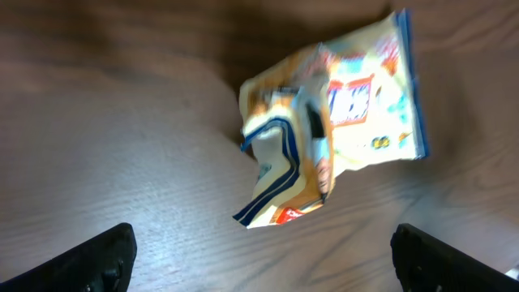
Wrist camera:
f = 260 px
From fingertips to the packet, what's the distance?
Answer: The straight-line distance between the gripper tips and the packet is 7.6 centimeters.
